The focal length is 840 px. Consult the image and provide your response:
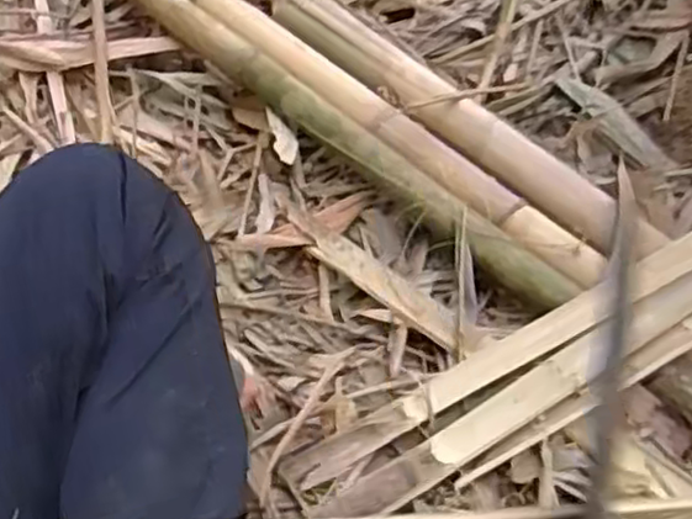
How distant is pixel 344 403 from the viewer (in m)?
0.683

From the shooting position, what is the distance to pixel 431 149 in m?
0.803

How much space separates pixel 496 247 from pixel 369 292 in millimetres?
116

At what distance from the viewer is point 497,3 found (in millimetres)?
1002

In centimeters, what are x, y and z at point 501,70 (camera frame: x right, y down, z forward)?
(15.7, -19.5, 95.3)

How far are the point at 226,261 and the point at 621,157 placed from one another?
39.8 cm

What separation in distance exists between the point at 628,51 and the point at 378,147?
39.0 cm

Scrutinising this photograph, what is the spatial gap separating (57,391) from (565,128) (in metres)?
0.631

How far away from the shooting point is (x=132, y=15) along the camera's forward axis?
0.901m

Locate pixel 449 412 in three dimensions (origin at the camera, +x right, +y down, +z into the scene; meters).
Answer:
(0.080, 0.125, 0.683)

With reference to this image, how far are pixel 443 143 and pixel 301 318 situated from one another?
215 millimetres

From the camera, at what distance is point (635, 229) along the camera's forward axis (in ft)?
2.572

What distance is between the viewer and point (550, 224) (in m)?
0.782

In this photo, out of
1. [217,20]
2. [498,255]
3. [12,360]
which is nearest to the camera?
[12,360]

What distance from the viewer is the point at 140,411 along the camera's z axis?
46.4cm

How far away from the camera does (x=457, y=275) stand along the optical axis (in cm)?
75.6

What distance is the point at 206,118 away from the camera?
0.871 m

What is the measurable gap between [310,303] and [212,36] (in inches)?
11.48

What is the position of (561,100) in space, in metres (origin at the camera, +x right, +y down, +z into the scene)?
(0.214, -0.159, 0.930)

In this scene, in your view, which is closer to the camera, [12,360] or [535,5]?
[12,360]

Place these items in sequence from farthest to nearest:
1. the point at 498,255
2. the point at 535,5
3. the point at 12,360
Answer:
1. the point at 535,5
2. the point at 498,255
3. the point at 12,360

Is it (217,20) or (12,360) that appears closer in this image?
(12,360)
